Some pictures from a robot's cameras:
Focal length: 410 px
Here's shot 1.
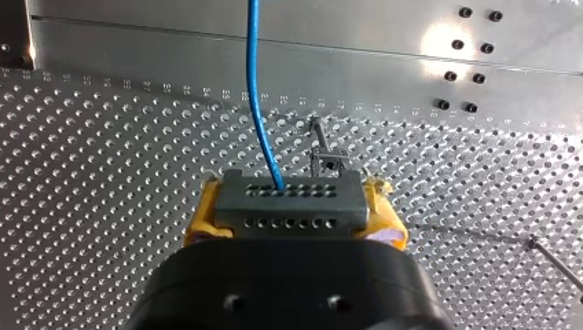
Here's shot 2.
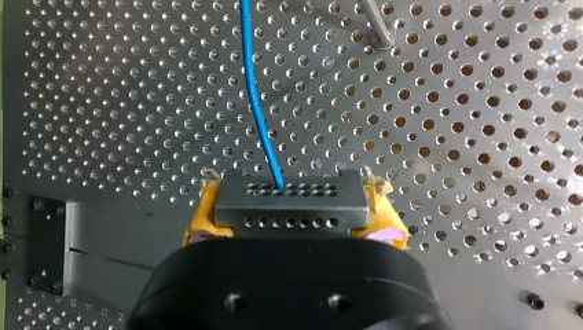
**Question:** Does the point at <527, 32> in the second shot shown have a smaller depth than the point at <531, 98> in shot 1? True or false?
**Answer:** true

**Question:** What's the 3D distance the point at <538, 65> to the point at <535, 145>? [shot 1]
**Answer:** 8.7 centimeters

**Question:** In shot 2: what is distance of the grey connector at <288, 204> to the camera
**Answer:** 11.4 centimeters

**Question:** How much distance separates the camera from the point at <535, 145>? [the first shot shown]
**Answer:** 45.3 centimeters

